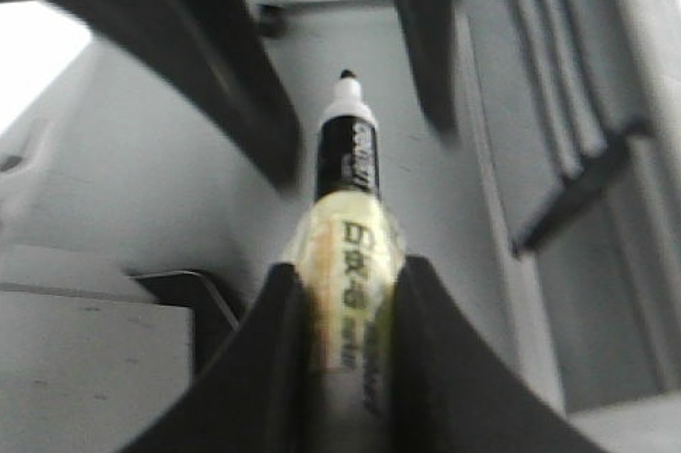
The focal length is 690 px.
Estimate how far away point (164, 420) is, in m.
0.07
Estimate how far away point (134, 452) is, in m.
0.07
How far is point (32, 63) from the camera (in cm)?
43.7
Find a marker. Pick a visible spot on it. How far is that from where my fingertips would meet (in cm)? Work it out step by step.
Where the fingertips would meet: at (350, 313), depth: about 11.7 cm
Marker: at (346, 253), depth: about 11.2 cm
Ahead = object depth - fingertip depth = 11.2 - 11.7 = -0.5 cm
Right of the fingertips: about -0.1 cm
Down from the fingertips: about -1.1 cm
Total distance = sqrt(ahead^2 + right^2 + down^2) = sqrt((-0.5)^2 + (-0.1)^2 + (-1.1)^2) = 1.2 cm
